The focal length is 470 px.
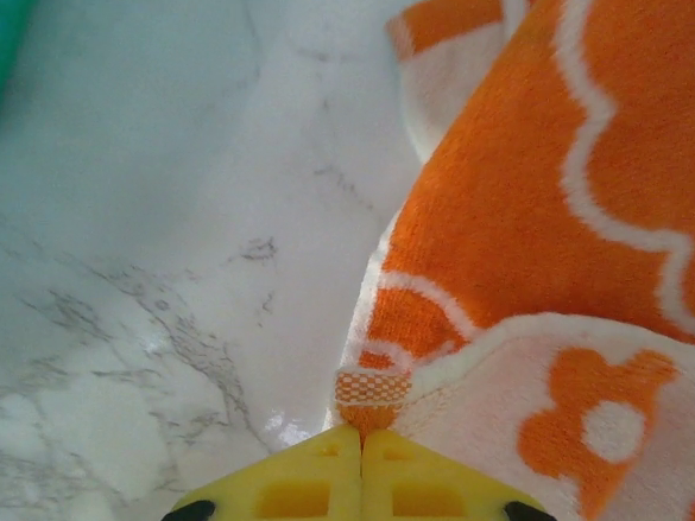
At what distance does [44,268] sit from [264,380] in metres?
0.10

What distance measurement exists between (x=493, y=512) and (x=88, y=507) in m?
0.20

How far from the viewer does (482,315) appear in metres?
0.14

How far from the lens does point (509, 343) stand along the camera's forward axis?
14.0 centimetres

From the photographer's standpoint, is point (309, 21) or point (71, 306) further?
point (71, 306)

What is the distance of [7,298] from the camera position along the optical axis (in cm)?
18.9

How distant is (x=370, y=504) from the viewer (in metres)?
0.06

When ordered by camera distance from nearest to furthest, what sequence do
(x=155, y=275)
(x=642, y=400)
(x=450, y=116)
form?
(x=642, y=400) < (x=450, y=116) < (x=155, y=275)

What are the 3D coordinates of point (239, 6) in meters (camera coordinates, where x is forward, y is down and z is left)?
(0.166, -0.089, 0.038)

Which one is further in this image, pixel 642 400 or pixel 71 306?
pixel 71 306

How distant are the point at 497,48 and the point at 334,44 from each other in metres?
0.06

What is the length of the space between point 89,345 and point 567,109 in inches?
7.39

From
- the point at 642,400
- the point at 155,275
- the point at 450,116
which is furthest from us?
the point at 155,275

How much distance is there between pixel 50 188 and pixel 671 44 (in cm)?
21.0

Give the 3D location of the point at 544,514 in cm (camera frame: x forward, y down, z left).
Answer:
(6.0, 3.4, -2.6)

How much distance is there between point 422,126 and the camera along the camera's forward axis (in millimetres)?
160

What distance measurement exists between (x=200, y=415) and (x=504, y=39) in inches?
6.87

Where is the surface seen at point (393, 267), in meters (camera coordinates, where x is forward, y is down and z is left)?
(0.143, 0.002, -0.014)

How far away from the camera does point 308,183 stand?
167 mm

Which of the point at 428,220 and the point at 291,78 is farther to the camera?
the point at 291,78

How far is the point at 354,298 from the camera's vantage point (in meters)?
0.17

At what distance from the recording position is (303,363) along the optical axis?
0.17m

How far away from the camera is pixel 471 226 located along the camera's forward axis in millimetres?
137
